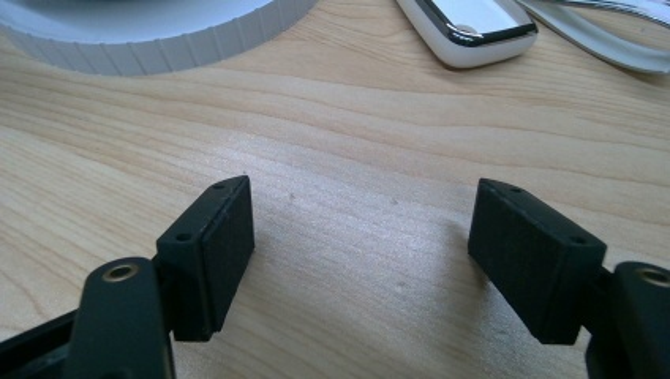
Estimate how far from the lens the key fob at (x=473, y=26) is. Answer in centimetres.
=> Around 13.1 centimetres
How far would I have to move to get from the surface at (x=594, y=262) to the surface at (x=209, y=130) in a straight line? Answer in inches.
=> Around 4.7 inches
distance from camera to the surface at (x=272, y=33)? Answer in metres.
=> Around 0.148 metres
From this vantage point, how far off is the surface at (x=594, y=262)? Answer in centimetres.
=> Around 6.1 centimetres
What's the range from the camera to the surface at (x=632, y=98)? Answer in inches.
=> Around 5.3 inches
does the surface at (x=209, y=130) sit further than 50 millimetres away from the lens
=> Yep
